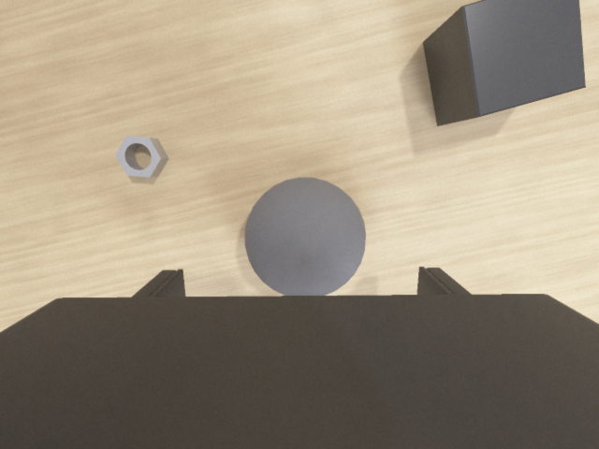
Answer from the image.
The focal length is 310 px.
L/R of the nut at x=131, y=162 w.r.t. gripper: left
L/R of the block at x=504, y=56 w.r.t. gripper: right
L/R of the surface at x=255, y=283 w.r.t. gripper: left
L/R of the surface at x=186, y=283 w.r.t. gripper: left
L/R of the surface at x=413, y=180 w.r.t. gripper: right
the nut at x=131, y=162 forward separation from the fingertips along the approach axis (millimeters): 38
